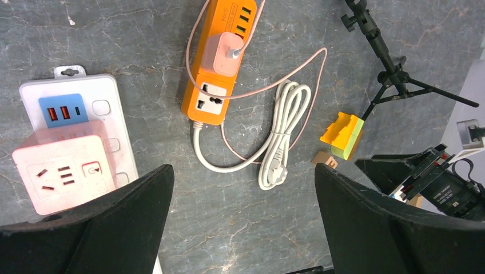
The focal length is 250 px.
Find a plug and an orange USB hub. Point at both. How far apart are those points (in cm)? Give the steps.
Plug: pixel (226, 42), depth ≈ 24.8 cm
Orange USB hub: pixel (229, 17), depth ≈ 28.5 cm
Difference across the image ≈ 4.3 cm
Depth difference = 28.5 - 24.8 = 3.7 cm
Straight-line distance = √(difference across the image² + depth difference²) = √(4.3² + 3.7²) = 5.7 cm
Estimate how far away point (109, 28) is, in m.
0.259
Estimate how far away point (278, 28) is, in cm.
35.3
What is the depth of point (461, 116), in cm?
70.0
